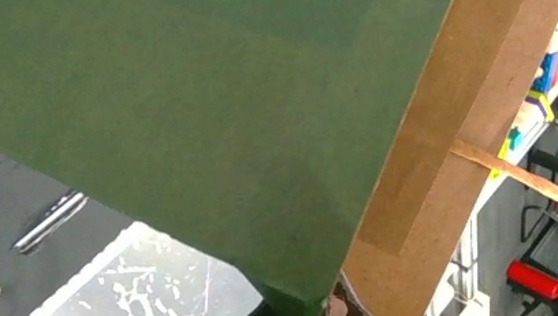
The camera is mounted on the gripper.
Please tell me the depth of the point at 159,298 as seen from the camera. Use cm. Leave out the unit.
Answer:
49.5
Please tell me the depth of the point at 513,58 as seen from the camera. Use cm. Leave out the unit.
Answer:
19.3
Please tell me the depth of the point at 58,194 as seen from the camera. Use cm. Leave out the unit.
Answer:
39.5
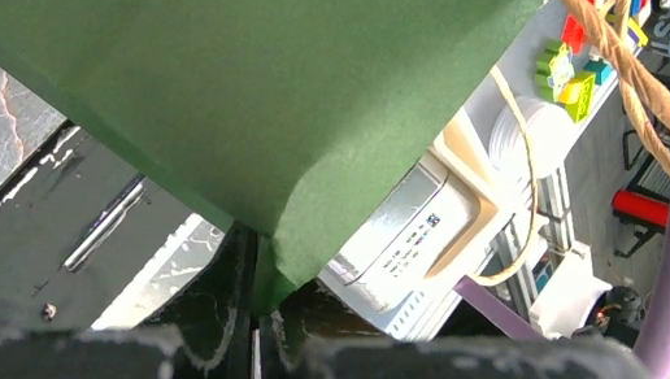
Please tell me the depth of the point at 322,120 as seen from the camera. Use cm. Leave out the unit.
Answer:
11.7
Please tell me the depth of the point at 244,73 as seen from the camera. Use cm. Leave out the unit.
Answer:
11.7
Please tell me the depth of the point at 642,240 as seen from the camera. Use cm. Leave out the unit.
Answer:
468.0
